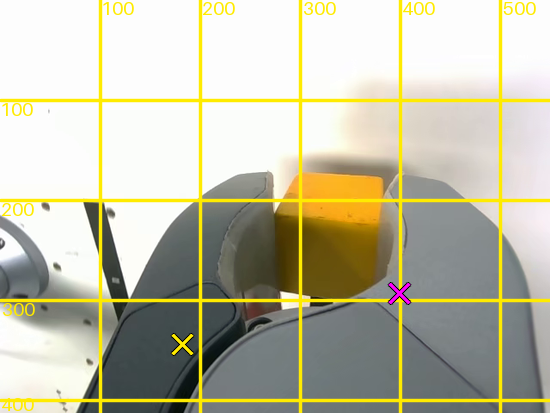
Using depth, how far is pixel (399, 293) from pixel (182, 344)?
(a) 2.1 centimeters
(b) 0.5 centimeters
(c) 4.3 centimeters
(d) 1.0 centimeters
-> c
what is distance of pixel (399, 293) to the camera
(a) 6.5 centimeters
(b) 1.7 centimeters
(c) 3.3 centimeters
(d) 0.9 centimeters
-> a
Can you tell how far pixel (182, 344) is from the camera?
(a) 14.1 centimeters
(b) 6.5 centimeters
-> b
